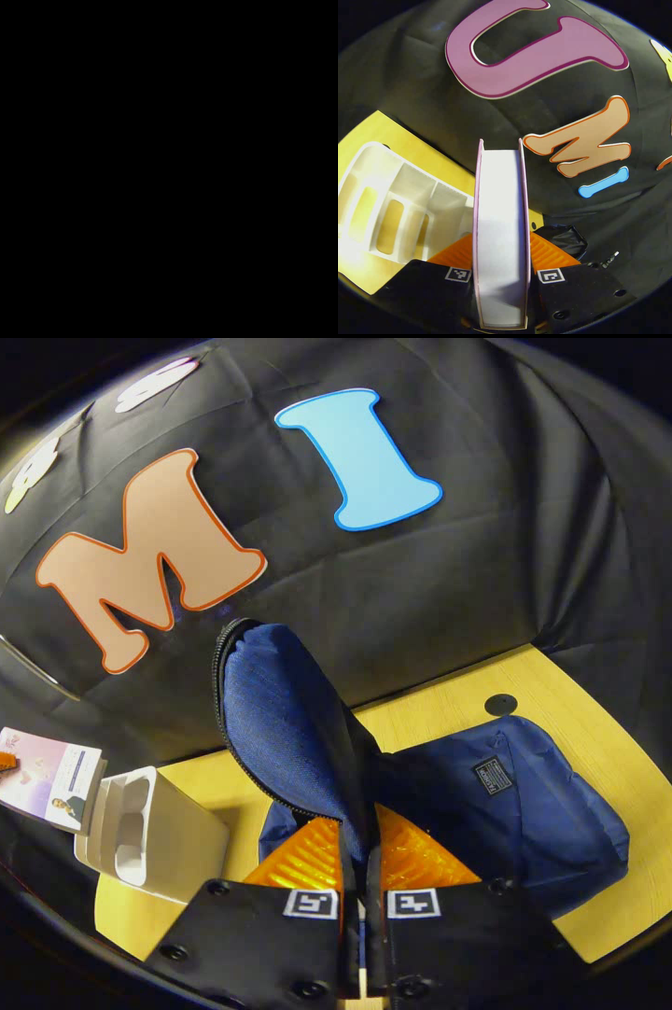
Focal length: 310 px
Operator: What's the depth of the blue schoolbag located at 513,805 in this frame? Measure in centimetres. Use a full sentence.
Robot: The blue schoolbag located at 513,805 has a depth from the camera of 22.9 cm.
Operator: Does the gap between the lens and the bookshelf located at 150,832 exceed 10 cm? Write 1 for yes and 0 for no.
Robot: 1
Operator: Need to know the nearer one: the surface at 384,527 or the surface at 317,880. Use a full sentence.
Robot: Of the two, the surface at 384,527 and the surface at 317,880, the one nearest the camera is the surface at 317,880.
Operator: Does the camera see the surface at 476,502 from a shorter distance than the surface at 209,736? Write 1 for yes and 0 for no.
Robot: 1
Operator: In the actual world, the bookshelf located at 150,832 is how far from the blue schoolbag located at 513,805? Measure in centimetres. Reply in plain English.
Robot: Straight-line distance, the bookshelf located at 150,832 to the blue schoolbag located at 513,805: 43.8 cm.
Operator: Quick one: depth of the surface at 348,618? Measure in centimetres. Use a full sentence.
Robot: From the look of it, the surface at 348,618 is 45.0 cm from the camera.
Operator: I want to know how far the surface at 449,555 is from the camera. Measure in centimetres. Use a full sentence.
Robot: The surface at 449,555 has a depth from the camera of 39.2 cm.
